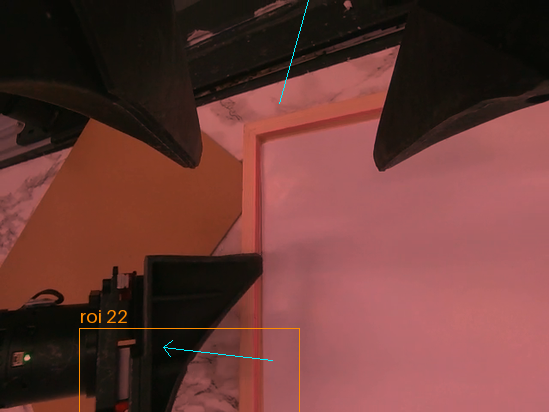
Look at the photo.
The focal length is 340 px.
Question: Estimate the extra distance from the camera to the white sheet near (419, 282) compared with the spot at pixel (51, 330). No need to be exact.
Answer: 2 in.

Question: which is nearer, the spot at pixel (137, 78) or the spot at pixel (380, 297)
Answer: The spot at pixel (137, 78).

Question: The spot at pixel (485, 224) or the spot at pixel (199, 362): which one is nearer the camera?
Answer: The spot at pixel (485, 224).

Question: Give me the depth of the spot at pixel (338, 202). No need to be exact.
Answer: 11 in.

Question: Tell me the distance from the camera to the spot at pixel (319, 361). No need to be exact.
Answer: 11 in.

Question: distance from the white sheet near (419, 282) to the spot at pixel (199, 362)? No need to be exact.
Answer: 9 in.

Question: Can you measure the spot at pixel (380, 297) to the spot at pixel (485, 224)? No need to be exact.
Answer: 4 in.

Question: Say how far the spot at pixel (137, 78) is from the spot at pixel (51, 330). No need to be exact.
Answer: 7 in.

